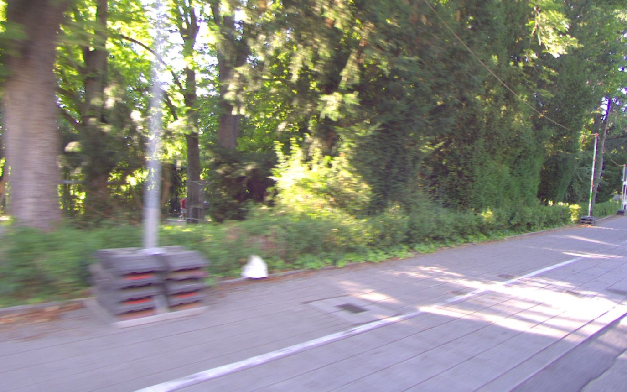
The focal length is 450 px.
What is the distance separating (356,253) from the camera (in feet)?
25.3

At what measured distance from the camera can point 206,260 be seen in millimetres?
6115

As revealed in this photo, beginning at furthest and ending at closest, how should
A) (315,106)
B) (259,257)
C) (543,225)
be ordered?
1. (543,225)
2. (315,106)
3. (259,257)

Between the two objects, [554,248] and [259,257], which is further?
[554,248]

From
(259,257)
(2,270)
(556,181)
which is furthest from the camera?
(556,181)

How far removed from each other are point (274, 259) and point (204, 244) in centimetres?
131

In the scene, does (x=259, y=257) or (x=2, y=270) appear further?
(x=259, y=257)

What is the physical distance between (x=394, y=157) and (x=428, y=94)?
1340 millimetres

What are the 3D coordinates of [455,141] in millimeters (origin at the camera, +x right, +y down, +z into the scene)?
(3787, -1394, 12365)

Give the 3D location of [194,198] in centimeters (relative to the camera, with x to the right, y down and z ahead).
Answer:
(-485, 9, 1814)

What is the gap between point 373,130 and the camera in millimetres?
7999

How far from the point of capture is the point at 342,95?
7.73 m

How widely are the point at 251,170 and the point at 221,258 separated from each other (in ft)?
16.9

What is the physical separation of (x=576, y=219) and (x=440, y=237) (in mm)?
10958

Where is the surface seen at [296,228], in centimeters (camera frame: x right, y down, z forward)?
(-27, 50, 707)

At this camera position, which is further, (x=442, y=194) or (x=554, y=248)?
(x=442, y=194)

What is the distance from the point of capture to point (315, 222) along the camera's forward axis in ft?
26.2

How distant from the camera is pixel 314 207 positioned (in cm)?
934

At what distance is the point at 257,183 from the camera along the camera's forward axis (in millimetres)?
12790

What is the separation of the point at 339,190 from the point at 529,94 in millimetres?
7815

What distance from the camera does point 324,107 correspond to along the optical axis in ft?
26.2

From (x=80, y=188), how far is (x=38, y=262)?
643 cm

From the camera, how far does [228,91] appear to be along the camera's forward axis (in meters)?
9.59
